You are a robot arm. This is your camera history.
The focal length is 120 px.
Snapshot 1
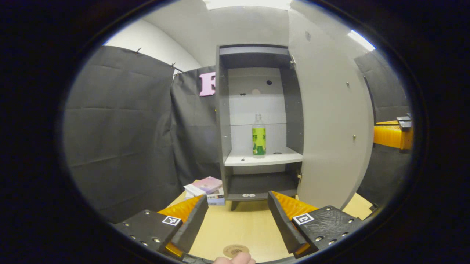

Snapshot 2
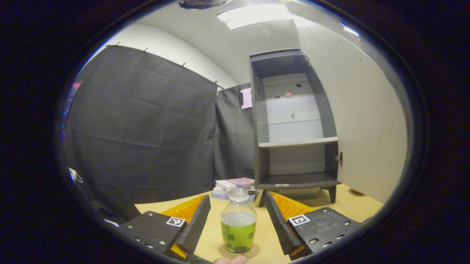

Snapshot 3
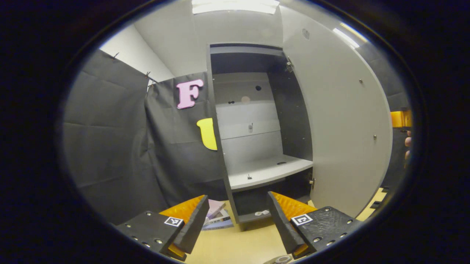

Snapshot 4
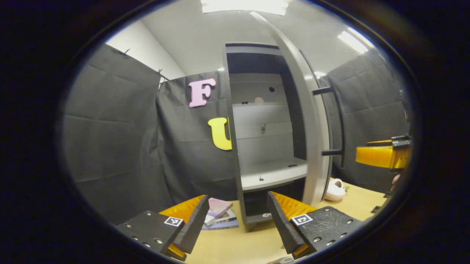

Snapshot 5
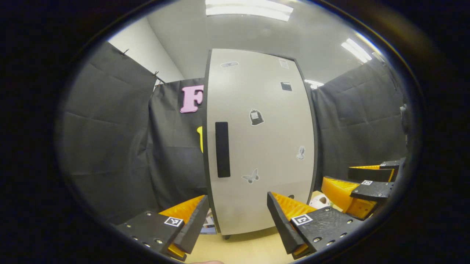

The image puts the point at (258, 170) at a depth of 34.0 cm.
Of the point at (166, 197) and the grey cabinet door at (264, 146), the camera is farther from the point at (166, 197).
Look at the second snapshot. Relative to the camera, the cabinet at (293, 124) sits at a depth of 70.4 cm.
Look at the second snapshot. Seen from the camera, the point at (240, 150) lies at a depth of 115.3 cm.
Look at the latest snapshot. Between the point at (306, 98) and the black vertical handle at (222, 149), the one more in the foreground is the black vertical handle at (222, 149).
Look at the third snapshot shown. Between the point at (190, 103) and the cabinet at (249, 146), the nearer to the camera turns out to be the cabinet at (249, 146).
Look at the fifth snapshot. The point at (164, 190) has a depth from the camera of 79.2 cm.
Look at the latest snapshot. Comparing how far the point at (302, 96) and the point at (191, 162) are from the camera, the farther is the point at (191, 162).
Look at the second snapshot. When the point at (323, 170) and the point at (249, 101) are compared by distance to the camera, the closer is the point at (323, 170).
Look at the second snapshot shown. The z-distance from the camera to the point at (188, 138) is 109.8 cm.
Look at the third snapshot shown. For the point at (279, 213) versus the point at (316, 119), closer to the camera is the point at (279, 213).
